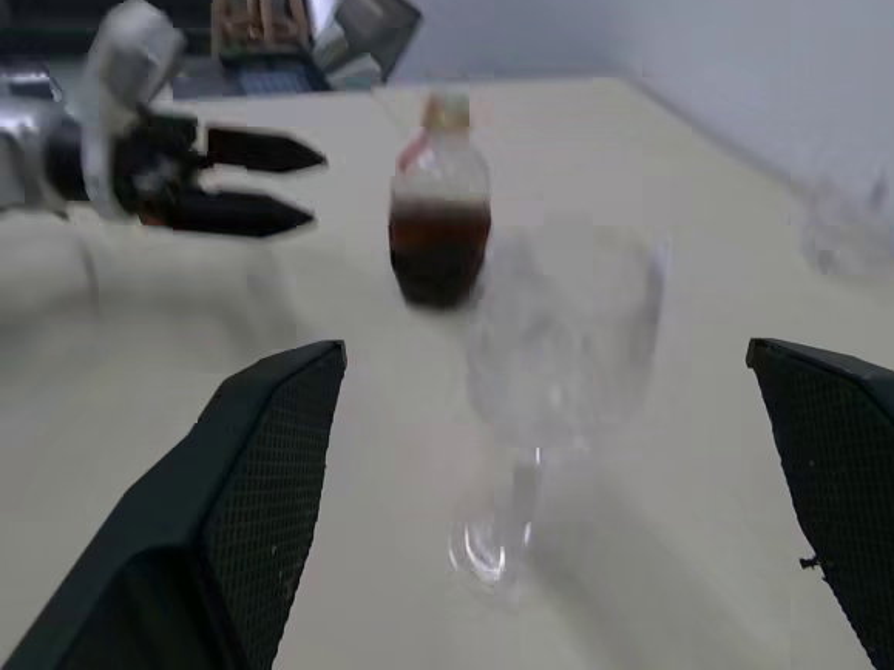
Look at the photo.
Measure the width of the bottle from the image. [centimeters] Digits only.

6.4

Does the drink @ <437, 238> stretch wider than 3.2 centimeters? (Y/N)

Y

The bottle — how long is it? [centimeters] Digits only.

15.0

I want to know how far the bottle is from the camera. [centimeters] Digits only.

39.0

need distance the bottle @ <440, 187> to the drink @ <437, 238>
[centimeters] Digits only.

3.5

